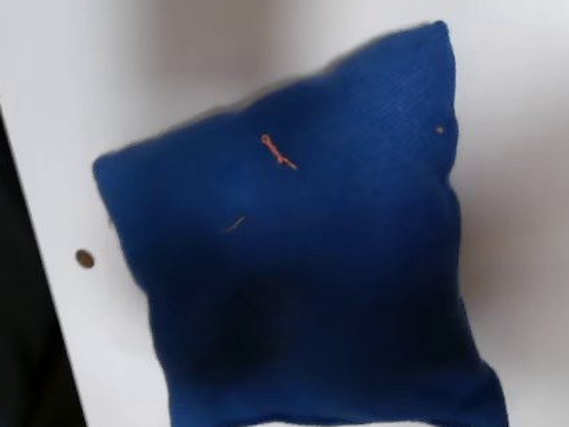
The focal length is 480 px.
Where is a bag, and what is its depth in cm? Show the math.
Location: (305, 254)
Opposite edges: (137, 280), (459, 232)
Span in the image = √((459 − 137)² + (280 − 232)²) = 326 px
Physical span ≈ 10.2 cm
Distance from the camera = focal length × physical span / span in the image = 480 × 10.2 / 326 = 15.0 cm
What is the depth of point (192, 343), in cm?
16.6
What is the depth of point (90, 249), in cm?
18.4
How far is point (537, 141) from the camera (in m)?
0.12
